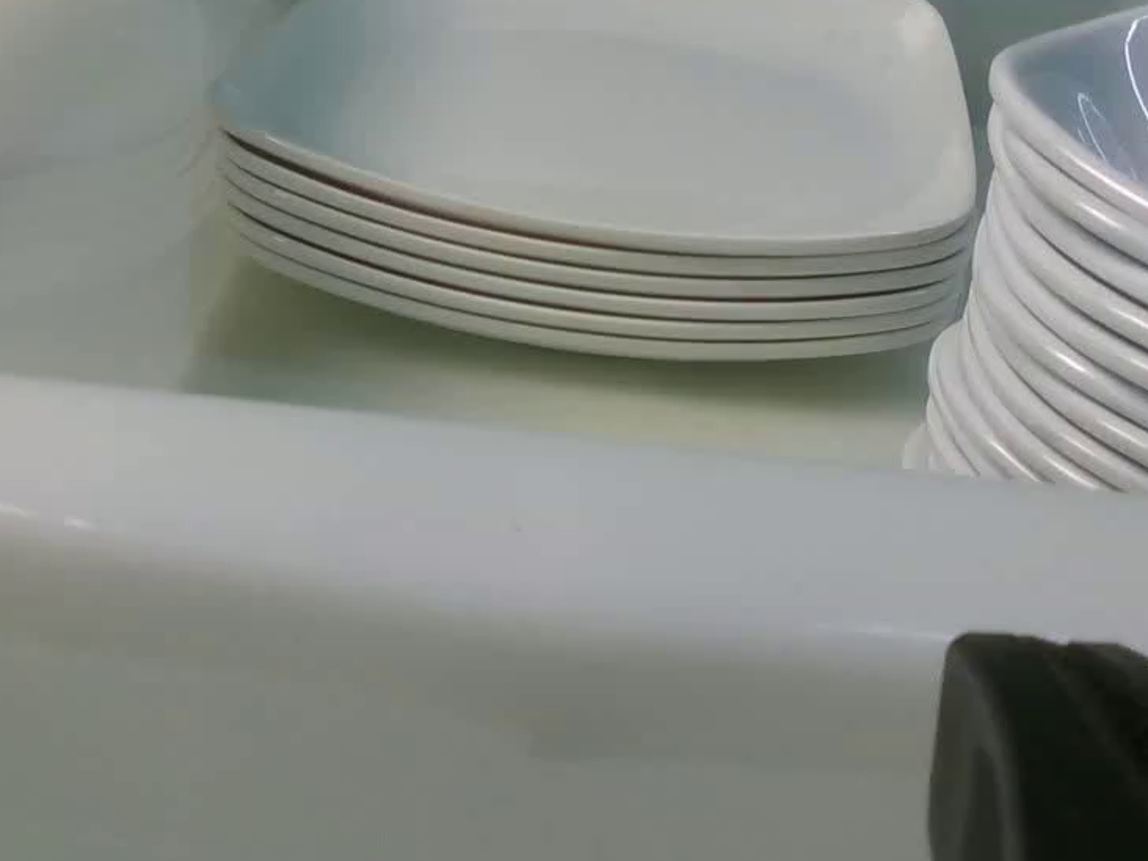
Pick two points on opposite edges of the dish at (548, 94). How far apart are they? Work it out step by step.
True size ≈ 22.6 cm
Opposite edges: (257, 47), (971, 147)
Size in pixels = sqrt((971 - 257)^2 + (147 - 47)^2) = 721 px
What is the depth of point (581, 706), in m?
0.14
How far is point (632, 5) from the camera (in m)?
0.56
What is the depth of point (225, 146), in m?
0.41
